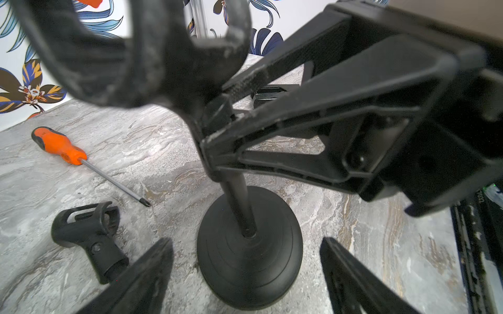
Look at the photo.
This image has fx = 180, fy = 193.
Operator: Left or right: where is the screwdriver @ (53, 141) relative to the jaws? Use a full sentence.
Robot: To reach the screwdriver @ (53, 141), the hand has to go left.
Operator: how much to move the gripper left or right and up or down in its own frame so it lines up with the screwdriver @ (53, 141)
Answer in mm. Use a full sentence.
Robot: The alignment correction needed for the screwdriver @ (53, 141) in gripper coordinates is 298 mm left and 25 mm down.
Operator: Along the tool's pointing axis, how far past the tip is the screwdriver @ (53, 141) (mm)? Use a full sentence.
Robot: The screwdriver @ (53, 141) lies ahead of the gripper tips, along the gripper axis, by 183 mm.
